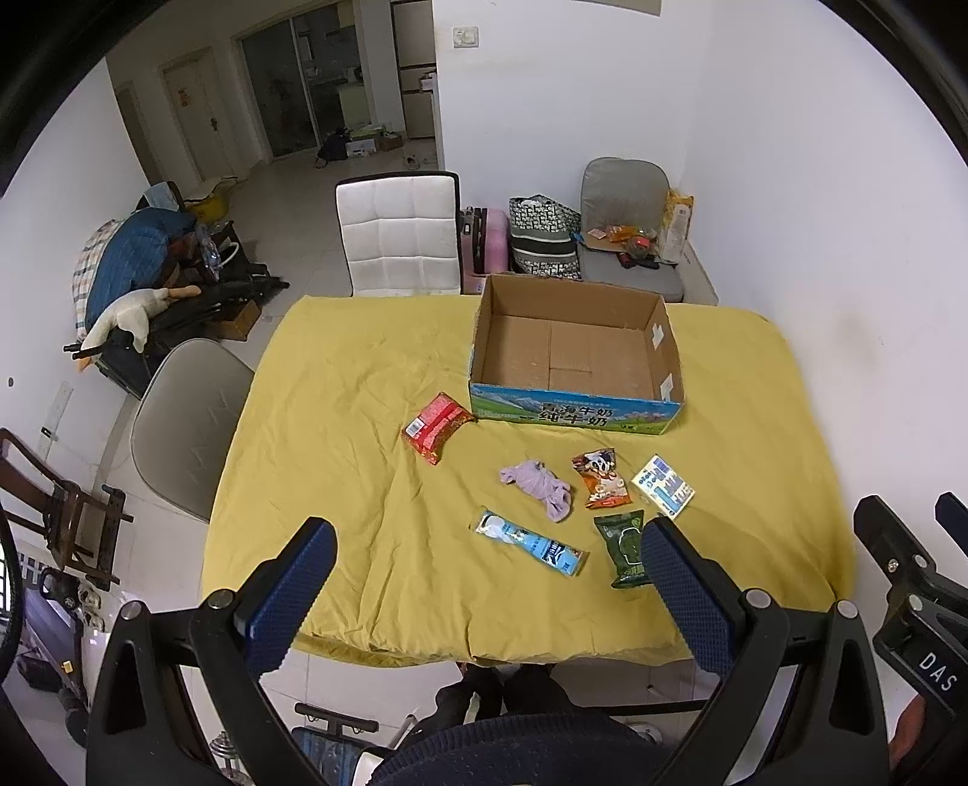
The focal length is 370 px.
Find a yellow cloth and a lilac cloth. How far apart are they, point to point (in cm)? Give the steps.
Yellow cloth: pixel (418, 587), depth ≈ 43.5 cm
Lilac cloth: pixel (532, 479), depth ≈ 50.5 cm
Difference across the image ≈ 20.2 cm
Depth difference = 50.5 - 43.5 = 7.0 cm
Distance = sqrt(difference across the image^2 + depth difference^2) = sqrt(20.2^2 + 7.0^2) = 21.4 cm
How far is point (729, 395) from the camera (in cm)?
56.7
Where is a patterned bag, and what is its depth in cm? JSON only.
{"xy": [542, 225], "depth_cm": 125.6}
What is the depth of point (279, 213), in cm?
248.0
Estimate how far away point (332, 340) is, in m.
0.65
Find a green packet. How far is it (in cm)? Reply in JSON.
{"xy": [620, 530], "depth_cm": 47.0}
